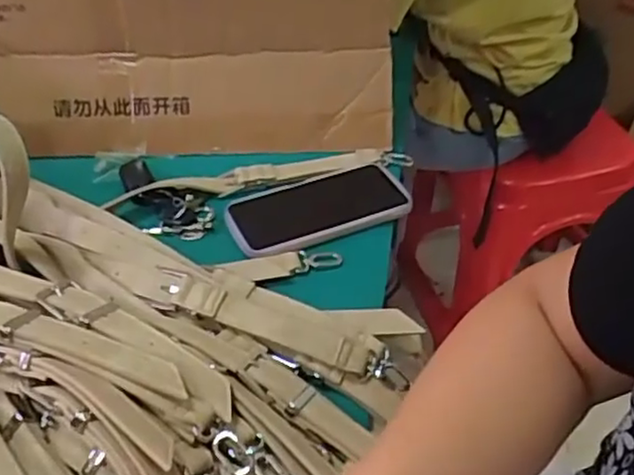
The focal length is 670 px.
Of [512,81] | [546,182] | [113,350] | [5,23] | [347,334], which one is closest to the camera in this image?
[113,350]

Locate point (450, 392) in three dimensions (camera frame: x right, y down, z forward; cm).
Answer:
(6.9, 8.0, 34.3)

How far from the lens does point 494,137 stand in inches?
41.09

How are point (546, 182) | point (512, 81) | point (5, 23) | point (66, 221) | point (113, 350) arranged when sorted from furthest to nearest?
point (546, 182) → point (512, 81) → point (5, 23) → point (66, 221) → point (113, 350)

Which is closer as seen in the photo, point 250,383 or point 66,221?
point 250,383

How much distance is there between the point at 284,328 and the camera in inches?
19.57

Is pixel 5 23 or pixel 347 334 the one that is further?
pixel 5 23

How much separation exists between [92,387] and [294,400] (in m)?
0.13

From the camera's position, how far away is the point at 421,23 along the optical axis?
3.128 ft

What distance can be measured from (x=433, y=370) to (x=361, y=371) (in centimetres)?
13.7

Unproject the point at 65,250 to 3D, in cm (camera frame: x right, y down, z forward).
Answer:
(-20.7, 1.1, 55.2)

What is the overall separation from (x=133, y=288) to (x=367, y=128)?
1.093 ft

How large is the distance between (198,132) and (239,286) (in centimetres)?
28.1

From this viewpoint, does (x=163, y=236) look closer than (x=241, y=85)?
Yes

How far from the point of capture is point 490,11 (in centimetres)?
94.1

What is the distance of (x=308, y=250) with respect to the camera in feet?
1.99

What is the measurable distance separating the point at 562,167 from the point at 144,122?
0.72 m

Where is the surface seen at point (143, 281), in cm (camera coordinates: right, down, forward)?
(-13.4, 3.4, 51.7)

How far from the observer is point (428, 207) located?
5.284 ft

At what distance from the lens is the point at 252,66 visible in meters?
0.71

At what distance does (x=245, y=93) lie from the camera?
732 mm

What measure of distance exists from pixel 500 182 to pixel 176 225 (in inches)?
26.03

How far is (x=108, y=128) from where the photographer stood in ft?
2.46
